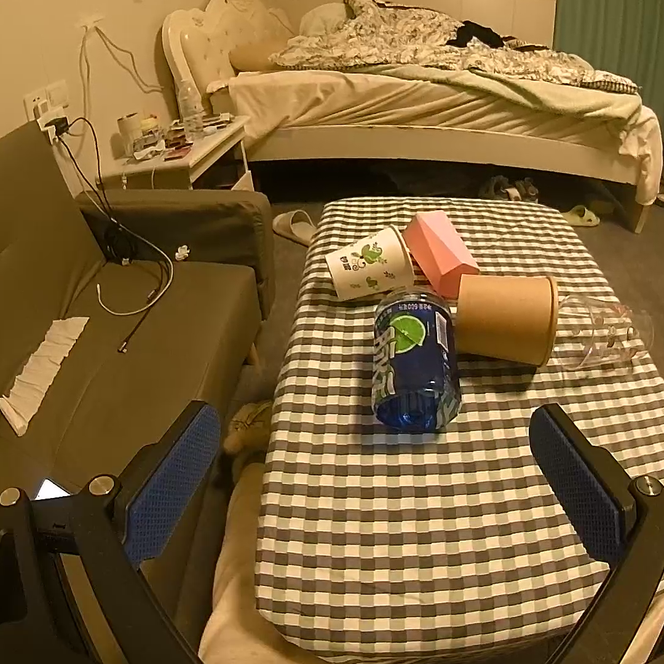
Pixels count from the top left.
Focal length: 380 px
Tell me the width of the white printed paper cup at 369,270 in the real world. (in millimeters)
Best guess: 82mm.

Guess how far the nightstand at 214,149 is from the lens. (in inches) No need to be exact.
Depth: 42in.

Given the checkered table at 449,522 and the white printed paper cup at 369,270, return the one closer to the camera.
The checkered table.

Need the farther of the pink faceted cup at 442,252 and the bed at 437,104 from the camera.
It would be the bed.

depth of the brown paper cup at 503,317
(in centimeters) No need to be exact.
Depth: 30cm.

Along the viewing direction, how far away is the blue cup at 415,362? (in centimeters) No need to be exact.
It's 27cm away.

